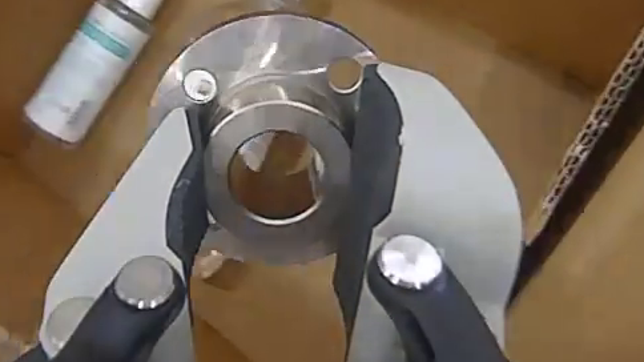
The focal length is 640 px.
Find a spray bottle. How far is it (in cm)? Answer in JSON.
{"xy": [103, 43], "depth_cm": 39.2}
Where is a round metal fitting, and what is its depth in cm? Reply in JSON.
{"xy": [269, 172], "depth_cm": 13.5}
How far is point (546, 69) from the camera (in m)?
0.33
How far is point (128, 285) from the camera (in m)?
0.09
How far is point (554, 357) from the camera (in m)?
0.16
